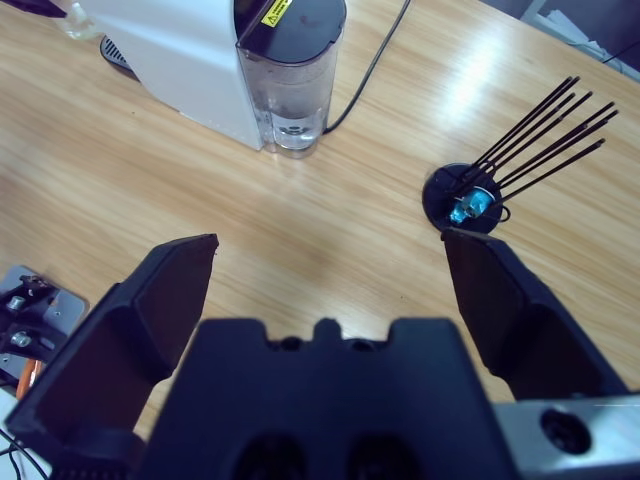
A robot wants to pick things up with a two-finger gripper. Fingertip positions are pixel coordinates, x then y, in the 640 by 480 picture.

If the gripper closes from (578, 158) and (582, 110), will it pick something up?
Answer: Yes

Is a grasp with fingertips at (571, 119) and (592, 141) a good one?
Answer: Yes

